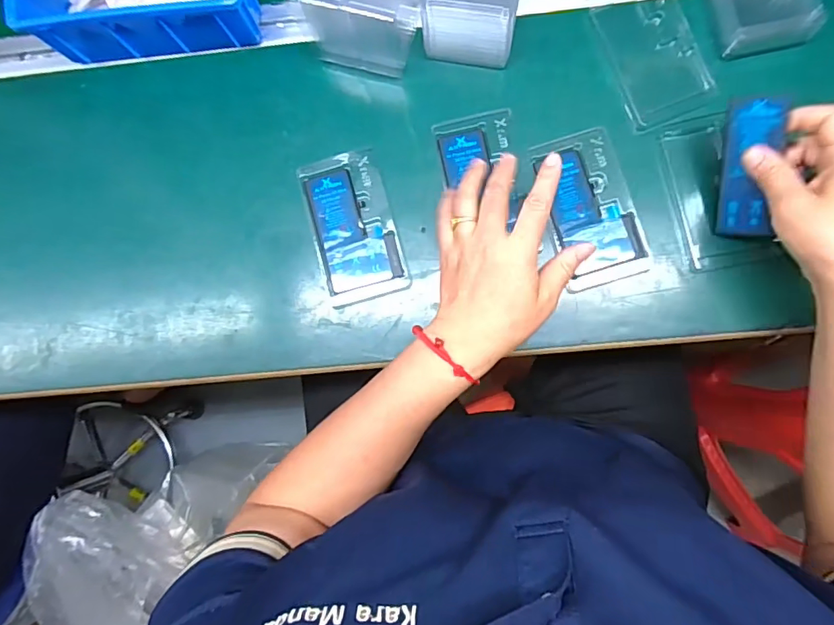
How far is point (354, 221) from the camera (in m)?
0.424
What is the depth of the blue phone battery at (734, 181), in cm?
37.9
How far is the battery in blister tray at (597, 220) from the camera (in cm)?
41.2
